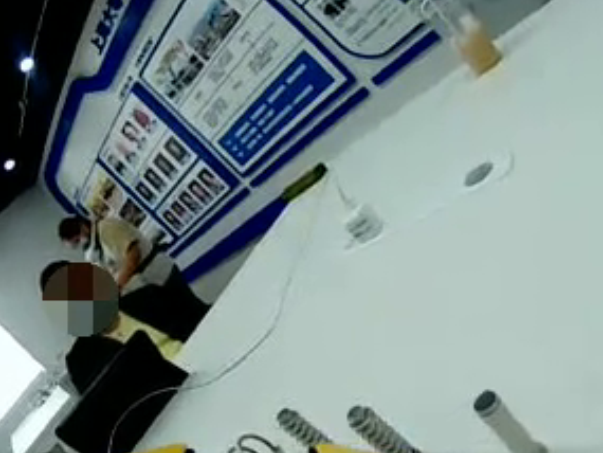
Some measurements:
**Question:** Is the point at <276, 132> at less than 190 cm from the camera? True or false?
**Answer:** False.

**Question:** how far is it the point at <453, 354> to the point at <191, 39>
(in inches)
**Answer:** My estimate is 106.4 in.

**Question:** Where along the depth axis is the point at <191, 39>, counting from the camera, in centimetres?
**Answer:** Somewhere near 254.8 cm.

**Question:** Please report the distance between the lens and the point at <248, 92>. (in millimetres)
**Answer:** The depth is 2655 mm.

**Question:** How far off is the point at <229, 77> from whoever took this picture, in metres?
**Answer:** Close to 2.635 m.

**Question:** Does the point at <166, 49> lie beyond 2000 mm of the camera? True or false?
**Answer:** True.

